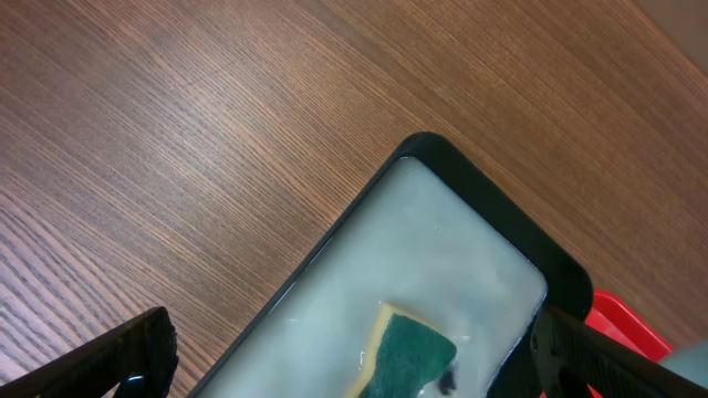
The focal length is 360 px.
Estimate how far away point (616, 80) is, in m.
0.35
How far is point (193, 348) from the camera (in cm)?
24.3
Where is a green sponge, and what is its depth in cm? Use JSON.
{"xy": [409, 354], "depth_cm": 24.0}
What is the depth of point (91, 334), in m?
0.23
